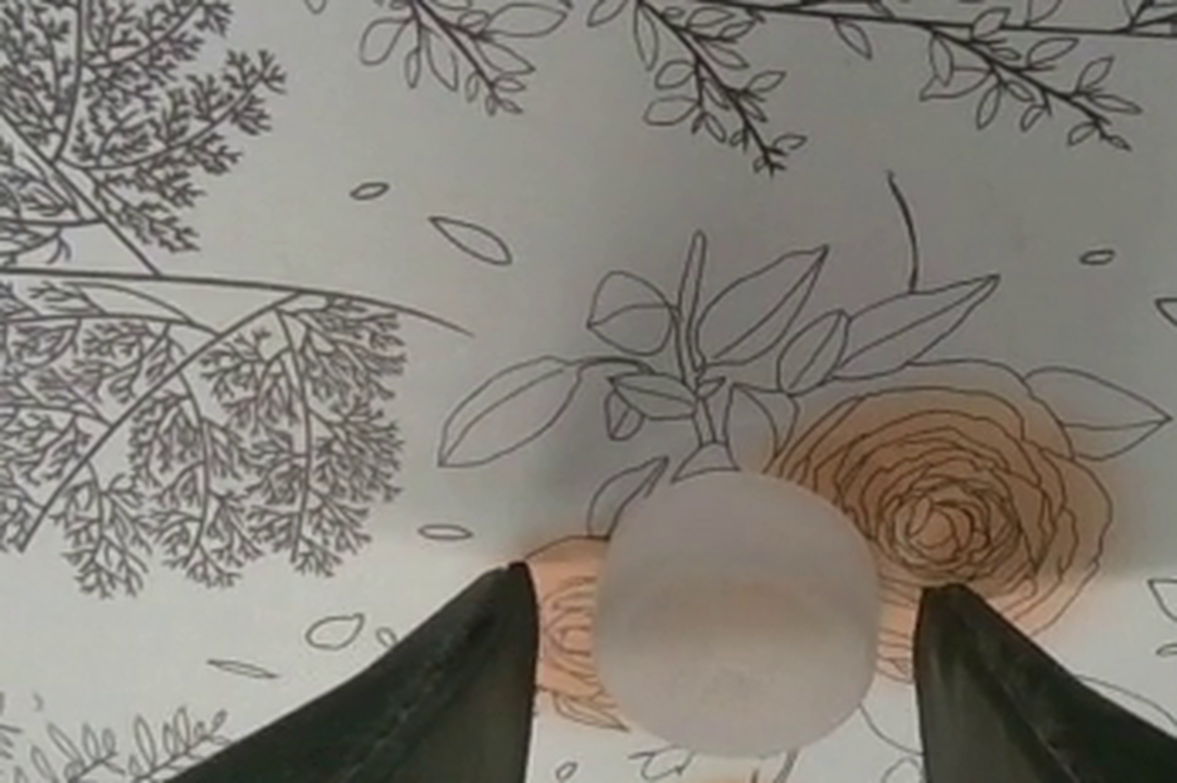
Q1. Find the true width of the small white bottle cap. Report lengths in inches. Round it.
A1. 1 inch.

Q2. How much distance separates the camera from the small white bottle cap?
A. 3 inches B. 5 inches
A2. B.

